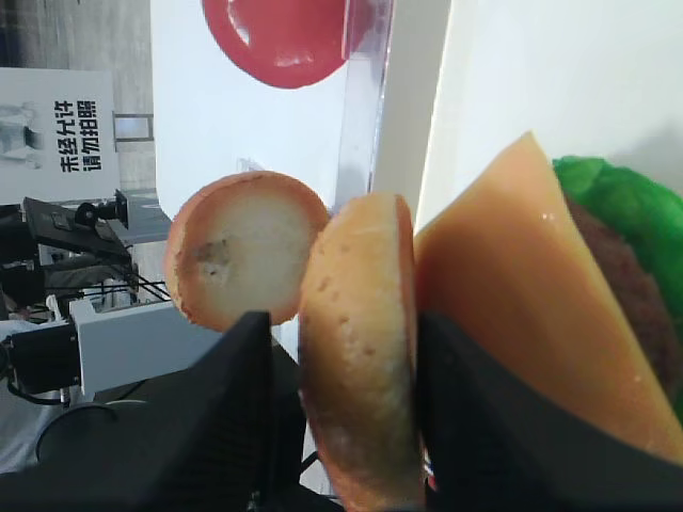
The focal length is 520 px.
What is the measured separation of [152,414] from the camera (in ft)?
0.250

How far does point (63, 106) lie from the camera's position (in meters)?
2.603

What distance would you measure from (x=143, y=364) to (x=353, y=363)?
35.62 inches

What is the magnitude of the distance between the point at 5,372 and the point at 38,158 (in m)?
2.122

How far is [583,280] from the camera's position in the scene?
125 millimetres

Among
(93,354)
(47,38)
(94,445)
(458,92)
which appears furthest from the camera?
(47,38)

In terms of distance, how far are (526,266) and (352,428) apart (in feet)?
0.205

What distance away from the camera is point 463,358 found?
9.4 centimetres

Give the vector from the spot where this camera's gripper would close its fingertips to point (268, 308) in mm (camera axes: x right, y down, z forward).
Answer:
(-44, 15, 181)

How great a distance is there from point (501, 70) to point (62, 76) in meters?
2.867

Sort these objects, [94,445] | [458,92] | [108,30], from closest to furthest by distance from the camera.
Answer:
[94,445], [458,92], [108,30]

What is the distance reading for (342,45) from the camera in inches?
10.03

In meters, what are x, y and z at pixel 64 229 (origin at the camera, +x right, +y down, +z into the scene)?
(-0.584, -0.020, 1.095)

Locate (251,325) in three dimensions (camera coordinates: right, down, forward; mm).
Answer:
(-19, 18, 108)

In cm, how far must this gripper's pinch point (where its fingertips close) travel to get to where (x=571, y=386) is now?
5.9

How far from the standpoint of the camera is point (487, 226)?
0.483 feet

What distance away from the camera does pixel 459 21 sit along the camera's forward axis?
22.2cm

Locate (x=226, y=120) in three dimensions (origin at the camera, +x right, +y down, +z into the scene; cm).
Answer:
(-10.2, -10.3, 45.1)

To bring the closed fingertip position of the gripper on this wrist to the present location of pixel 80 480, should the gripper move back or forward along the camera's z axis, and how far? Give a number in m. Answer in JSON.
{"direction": "back", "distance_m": 0.065}

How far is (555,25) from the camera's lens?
0.185 metres

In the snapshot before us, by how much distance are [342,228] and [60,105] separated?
2.917 m

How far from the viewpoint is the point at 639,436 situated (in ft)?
0.388

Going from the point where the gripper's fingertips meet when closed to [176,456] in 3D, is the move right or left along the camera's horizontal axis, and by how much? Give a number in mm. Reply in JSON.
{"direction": "left", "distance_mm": 20}

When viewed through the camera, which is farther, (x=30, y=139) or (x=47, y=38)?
(x=47, y=38)

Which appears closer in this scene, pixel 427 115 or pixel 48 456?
pixel 427 115

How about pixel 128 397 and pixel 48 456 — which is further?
pixel 128 397

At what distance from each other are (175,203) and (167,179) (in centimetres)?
3.7
